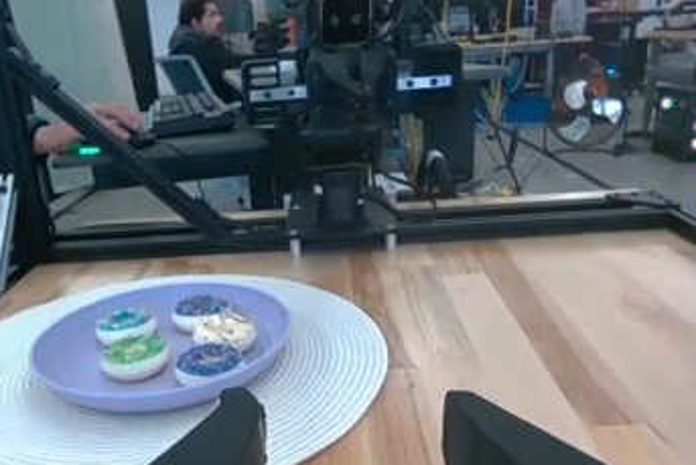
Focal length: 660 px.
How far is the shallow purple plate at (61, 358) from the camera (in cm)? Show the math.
Physical size ~ 18.5 cm
Edges: (34, 368), (286, 329)
Size in the image = sqrt((286 - 34)**2 + (368 - 329)**2) = 255 px
Depth = focal length * physical size / size in the image = 660 * 18.5 / 255 = 47.9 cm
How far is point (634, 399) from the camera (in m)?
0.420
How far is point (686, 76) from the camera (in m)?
3.478
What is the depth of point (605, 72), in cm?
363.7
